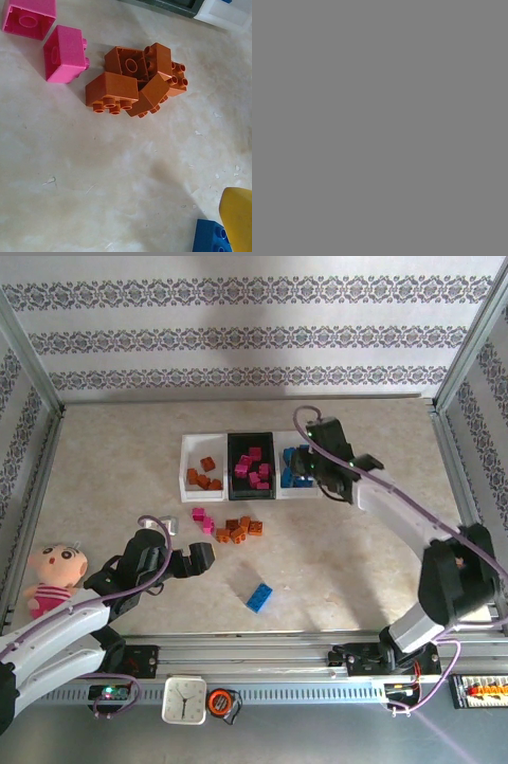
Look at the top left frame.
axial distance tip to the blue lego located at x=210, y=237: 0.069 m
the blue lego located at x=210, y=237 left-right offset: 0.096 m to the right
